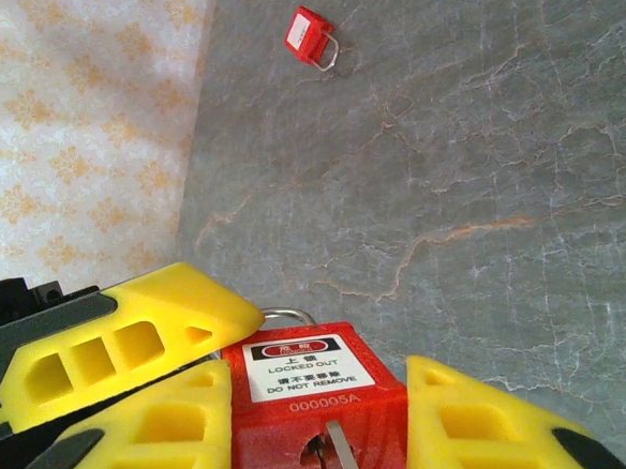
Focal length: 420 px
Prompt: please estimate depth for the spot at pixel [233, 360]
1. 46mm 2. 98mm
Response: 2.

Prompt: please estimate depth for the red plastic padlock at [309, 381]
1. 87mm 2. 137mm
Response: 1.

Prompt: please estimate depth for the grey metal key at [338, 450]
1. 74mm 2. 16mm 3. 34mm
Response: 1.

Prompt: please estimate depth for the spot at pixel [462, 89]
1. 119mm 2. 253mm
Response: 2.

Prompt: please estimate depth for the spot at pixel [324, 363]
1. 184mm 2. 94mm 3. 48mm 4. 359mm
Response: 2.

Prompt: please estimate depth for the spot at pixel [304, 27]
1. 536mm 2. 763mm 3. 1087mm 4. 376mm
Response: 4.

